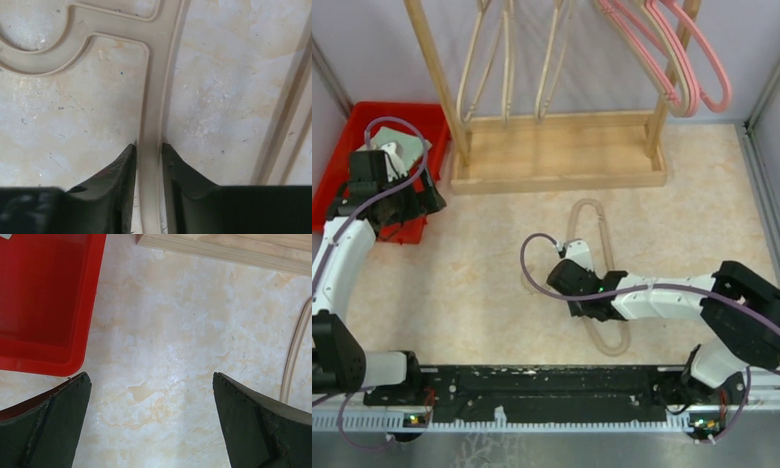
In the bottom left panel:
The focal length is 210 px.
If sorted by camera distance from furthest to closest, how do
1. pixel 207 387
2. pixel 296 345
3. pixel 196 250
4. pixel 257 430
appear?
pixel 296 345
pixel 207 387
pixel 196 250
pixel 257 430

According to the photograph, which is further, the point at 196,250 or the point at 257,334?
the point at 257,334

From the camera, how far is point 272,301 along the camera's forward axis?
0.368 m

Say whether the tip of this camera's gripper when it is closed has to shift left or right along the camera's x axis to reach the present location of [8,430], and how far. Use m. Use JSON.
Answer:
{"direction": "left", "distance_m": 0.042}

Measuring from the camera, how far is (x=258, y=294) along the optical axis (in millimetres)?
357

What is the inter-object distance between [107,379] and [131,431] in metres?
0.092

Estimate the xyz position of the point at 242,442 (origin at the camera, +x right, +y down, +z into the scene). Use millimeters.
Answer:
(42, 45, 103)

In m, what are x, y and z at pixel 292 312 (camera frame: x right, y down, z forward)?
(0.247, -0.069, 0.384)

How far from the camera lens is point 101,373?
0.295 m

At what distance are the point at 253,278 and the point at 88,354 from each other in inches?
11.38

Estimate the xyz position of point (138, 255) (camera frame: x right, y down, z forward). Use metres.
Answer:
(-0.025, -0.132, 0.290)

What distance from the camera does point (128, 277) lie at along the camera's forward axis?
0.951ft

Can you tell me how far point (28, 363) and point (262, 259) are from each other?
334mm

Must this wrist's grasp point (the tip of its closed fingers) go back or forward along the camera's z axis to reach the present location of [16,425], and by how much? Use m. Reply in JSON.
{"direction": "back", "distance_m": 0.082}

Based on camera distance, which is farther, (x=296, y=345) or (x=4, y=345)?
(x=296, y=345)

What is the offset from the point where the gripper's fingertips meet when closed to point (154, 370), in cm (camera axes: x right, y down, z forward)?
(0.0, 1.0, 16.9)

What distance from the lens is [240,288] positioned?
1.133 ft

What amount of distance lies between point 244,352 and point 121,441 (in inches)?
9.83

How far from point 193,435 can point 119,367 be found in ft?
0.563

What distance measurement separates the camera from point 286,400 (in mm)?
407

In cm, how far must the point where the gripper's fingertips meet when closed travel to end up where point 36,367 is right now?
12.3

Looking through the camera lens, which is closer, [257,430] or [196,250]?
[257,430]

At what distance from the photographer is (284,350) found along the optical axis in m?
0.390

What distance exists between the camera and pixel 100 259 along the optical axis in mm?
206

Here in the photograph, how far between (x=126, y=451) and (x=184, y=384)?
13.7 cm

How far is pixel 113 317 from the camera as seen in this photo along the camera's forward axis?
29.1cm

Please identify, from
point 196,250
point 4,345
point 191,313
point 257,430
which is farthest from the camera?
point 191,313
